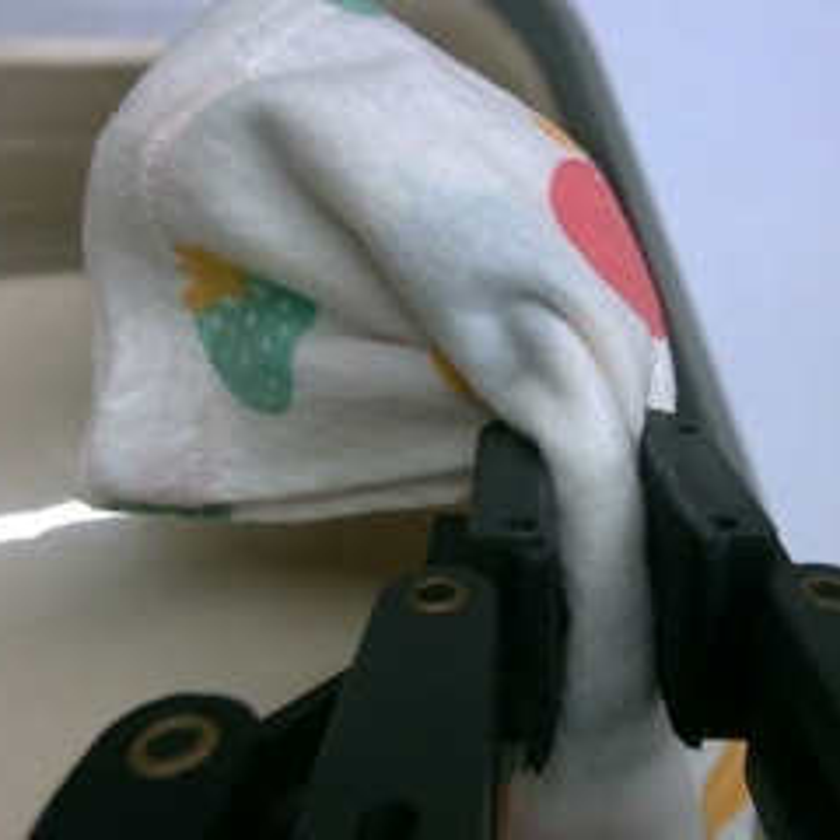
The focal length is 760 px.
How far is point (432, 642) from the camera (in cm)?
6.2
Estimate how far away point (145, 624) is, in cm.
17.8
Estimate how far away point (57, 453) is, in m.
0.182
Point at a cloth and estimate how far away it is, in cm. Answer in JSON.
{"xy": [372, 288], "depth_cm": 9.4}
